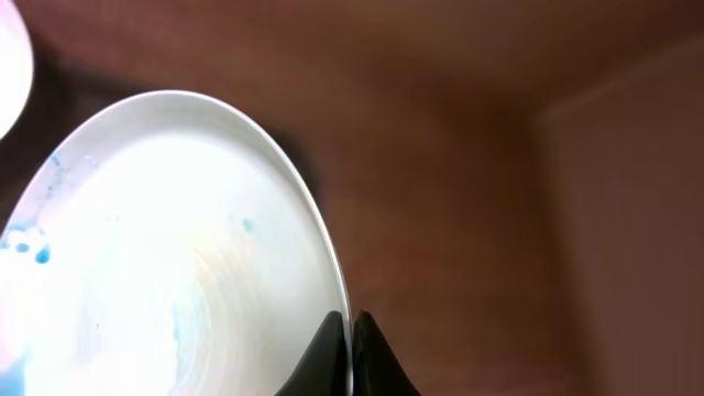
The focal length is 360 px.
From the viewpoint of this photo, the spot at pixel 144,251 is 140 millimetres away.
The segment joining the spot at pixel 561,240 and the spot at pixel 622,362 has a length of 201 millimetres.
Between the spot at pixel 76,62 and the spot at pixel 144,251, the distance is 224 millimetres.
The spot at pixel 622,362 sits 549 millimetres from the camera.
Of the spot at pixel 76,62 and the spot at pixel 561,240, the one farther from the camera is the spot at pixel 561,240.
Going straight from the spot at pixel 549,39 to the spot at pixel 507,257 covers 343 millimetres.
